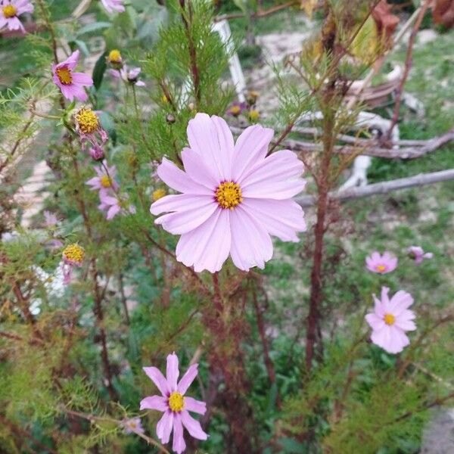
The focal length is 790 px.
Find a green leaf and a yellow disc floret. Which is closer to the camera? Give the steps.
Green leaf: pixel (99, 70), depth ≈ 57.3 cm
Yellow disc floret: pixel (228, 194), depth ≈ 37.1 cm
Comparison: 37.1 < 57.3
Closer to the camera: yellow disc floret
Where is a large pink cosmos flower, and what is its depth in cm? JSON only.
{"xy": [230, 197], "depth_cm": 37.1}
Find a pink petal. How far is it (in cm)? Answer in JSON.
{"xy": [212, 143], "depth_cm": 35.5}
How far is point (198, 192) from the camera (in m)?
0.366
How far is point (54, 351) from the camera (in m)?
0.499
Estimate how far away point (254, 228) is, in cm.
37.0
